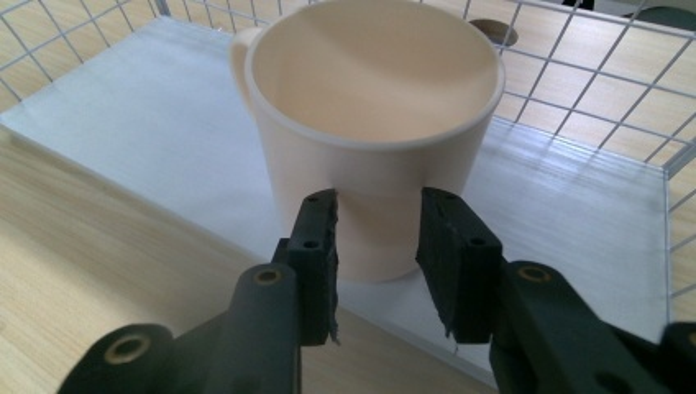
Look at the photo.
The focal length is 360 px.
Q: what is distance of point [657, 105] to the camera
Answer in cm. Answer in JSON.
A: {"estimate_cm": 27.1}
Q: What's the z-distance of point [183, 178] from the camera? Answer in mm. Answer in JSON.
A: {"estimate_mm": 203}
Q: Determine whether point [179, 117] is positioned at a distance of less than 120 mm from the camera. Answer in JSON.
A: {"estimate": false}
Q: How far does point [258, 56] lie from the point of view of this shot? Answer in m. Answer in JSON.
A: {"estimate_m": 0.123}
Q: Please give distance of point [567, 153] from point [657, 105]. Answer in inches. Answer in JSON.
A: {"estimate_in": 5.0}
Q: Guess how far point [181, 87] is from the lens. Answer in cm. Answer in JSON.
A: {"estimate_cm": 25.1}
